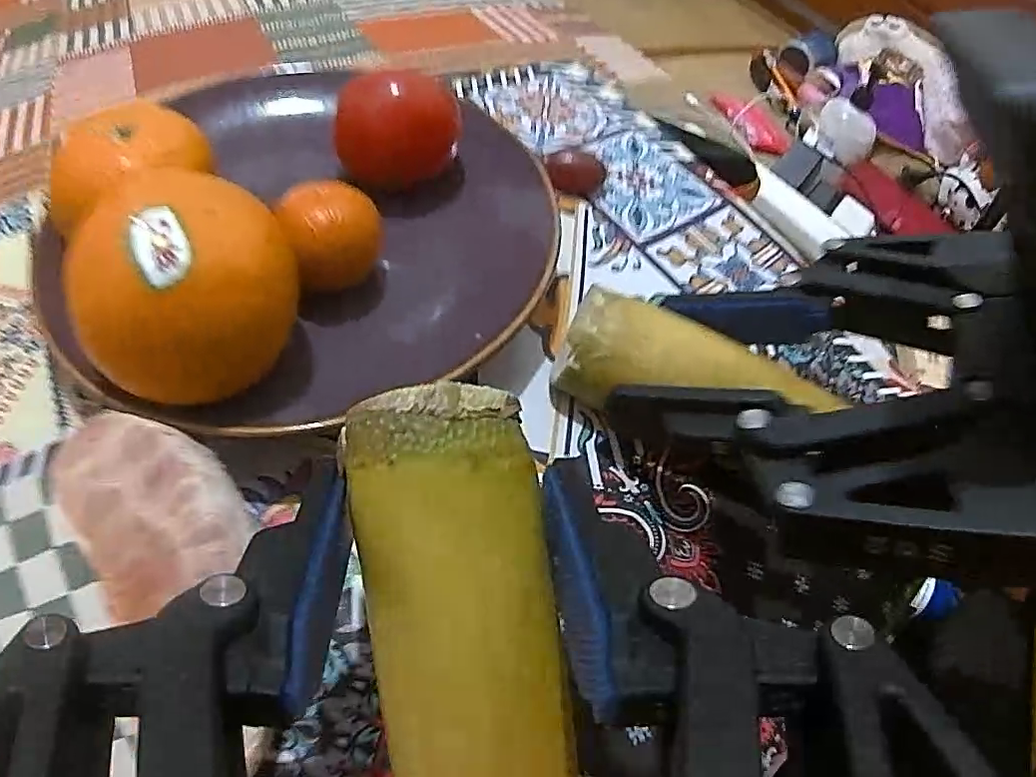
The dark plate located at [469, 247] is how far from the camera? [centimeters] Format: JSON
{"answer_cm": 22.2}
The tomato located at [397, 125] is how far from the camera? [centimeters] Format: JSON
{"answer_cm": 21.6}
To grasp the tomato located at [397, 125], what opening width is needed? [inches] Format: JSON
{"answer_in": 1.9}
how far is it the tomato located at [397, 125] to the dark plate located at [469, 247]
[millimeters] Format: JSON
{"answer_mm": 52}
